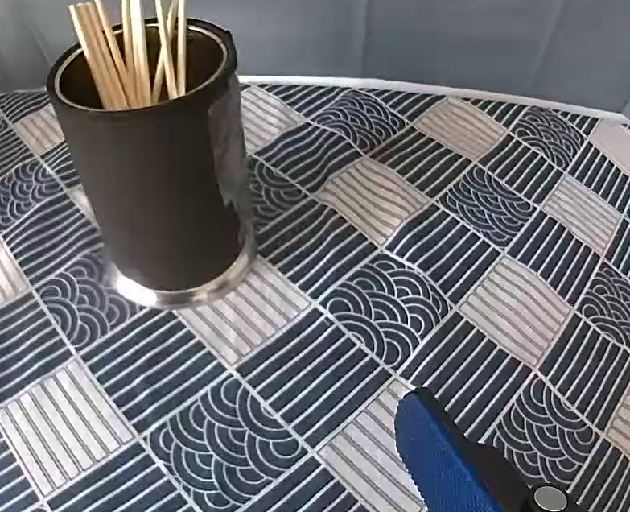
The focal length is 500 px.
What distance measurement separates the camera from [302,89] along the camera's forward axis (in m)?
0.491

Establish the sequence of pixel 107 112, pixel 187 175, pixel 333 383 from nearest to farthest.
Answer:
1. pixel 107 112
2. pixel 187 175
3. pixel 333 383

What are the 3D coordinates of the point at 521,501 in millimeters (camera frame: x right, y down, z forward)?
(40, 42, 76)

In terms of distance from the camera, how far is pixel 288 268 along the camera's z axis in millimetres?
359

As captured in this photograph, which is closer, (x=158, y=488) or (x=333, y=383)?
(x=158, y=488)

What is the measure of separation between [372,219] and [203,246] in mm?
150

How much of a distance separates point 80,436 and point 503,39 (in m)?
0.506

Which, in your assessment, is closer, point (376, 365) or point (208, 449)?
point (208, 449)

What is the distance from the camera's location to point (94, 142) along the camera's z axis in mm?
225

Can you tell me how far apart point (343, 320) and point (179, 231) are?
4.94 inches

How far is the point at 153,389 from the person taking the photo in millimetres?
294

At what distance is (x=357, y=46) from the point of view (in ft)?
1.520

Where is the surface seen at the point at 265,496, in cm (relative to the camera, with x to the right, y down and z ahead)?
(-2.2, 13.7, 26.0)

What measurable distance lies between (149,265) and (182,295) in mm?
36

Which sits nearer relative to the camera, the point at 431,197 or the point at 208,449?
the point at 208,449

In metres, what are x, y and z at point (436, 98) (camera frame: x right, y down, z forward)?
(0.134, -0.161, 0.495)

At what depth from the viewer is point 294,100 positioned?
48.0cm

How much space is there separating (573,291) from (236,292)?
0.884 feet

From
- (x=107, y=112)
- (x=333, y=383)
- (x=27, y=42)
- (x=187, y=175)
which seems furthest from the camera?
(x=27, y=42)

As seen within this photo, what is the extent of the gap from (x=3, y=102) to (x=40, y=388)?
14.92 inches

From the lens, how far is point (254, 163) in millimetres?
424

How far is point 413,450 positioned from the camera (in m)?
0.108

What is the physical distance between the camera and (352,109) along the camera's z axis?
47.6 centimetres
